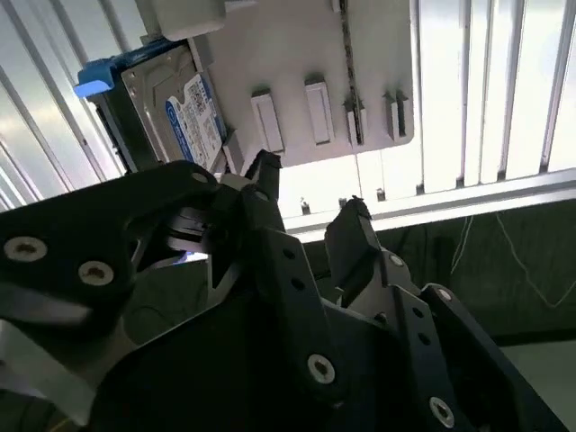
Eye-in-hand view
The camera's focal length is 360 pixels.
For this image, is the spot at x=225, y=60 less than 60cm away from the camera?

yes

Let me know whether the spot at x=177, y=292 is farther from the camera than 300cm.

no

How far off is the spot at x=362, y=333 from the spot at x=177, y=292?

Around 163.7cm.

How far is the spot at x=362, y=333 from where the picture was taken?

Depth: 8.5cm.

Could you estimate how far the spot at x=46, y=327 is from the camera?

About 5.9cm.

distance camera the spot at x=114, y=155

It's 35.7cm away.

